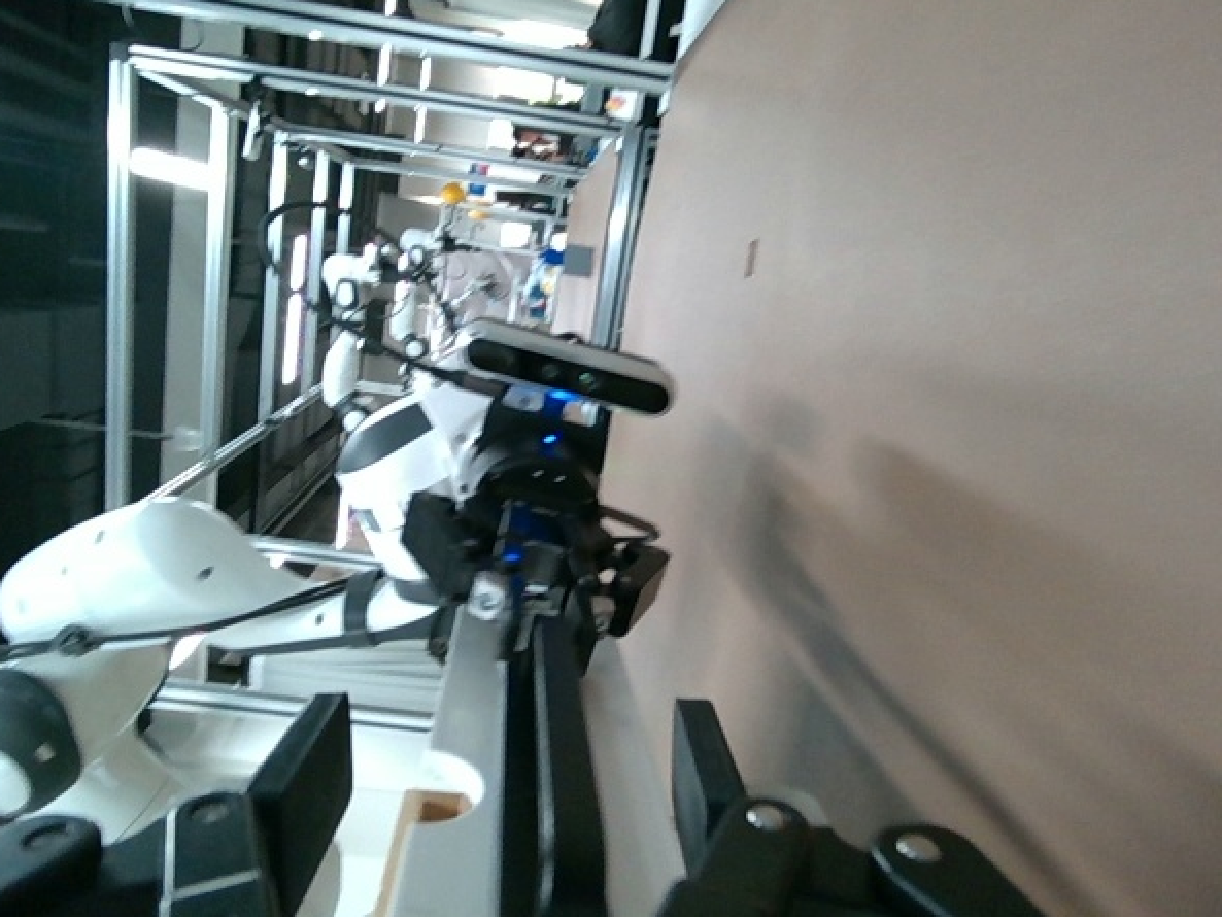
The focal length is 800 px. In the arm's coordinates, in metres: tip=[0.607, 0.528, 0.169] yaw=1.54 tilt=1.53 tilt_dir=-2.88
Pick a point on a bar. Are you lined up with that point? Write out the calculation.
Bar: pixel (563, 771)
Going straight down, the gripper lands: right of the image
Gap right in the image ≈ -0.008 m
Gap up in the image ≈ -0.001 m
Image right, in the arm's axes = (cos(yaw), sin(yaw)) = (cos(1.54), sin(1.54)) = (0.031, 1.000)
Image up, in the arm's axes = (-sin(yaw), cos(yaw)) = (-1.000, 0.031)
Move = gap right × image right + gap up × image up = -0.008 × (0.031, 1.000) + (-0.001) × (-1.000, 0.031) = (0.001, -0.008) m
Goal = tip + move = (0.607, 0.528) + (0.001, -0.008) = (0.608, 0.520) m
Length of the move = √(0.001² + (-0.008)²) = 0.008 m
Lined up (within 0.02 m)? 0.008 < 0.02, so yes
